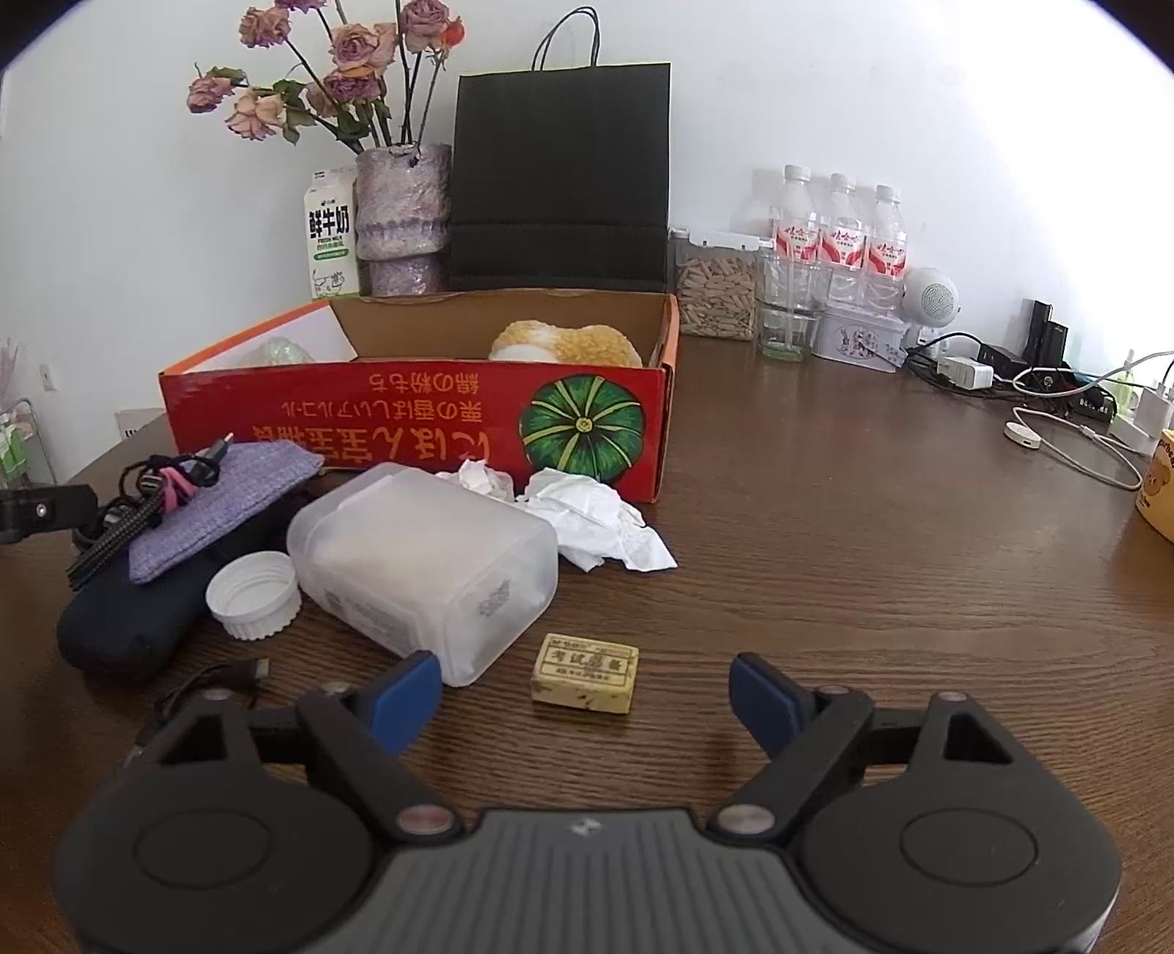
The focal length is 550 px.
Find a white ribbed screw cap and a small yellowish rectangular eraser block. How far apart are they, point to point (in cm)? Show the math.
White ribbed screw cap: at (254, 595), depth: about 18.6 cm
Small yellowish rectangular eraser block: at (585, 672), depth: about 16.6 cm
Difference in the image plane: about 13.2 cm
Depth difference = 18.6 - 16.6 = 2.0 cm
Straight-line distance = sqrt(difference in the image plane^2 + depth difference^2) = sqrt(13.2^2 + 2.0^2) = 13.4 cm
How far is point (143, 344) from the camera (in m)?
0.820
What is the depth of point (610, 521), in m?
0.226
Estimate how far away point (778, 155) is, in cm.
54.2
